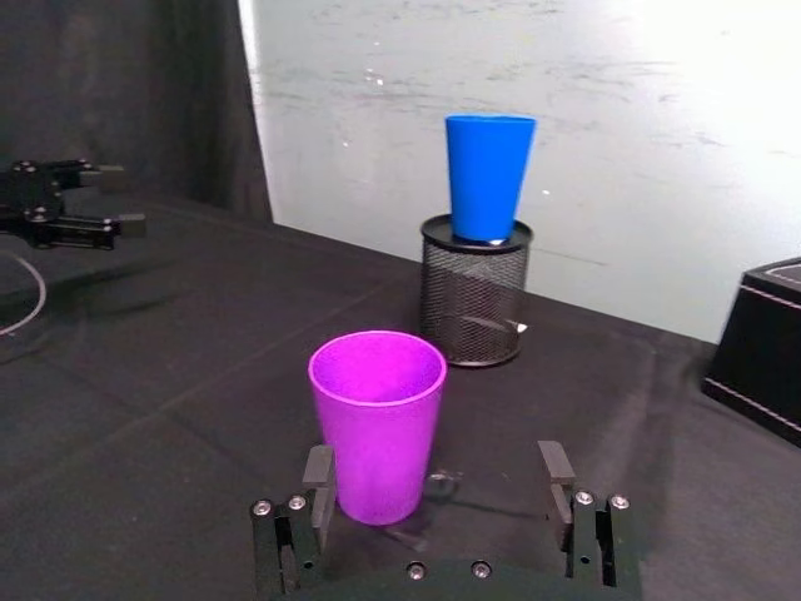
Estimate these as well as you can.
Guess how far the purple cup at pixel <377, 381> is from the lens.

26.6cm from the camera.

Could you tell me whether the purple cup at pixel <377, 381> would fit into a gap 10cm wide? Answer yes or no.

yes

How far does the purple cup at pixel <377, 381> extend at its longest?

9.5cm or so.

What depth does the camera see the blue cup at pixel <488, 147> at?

I'd estimate 32.1cm.

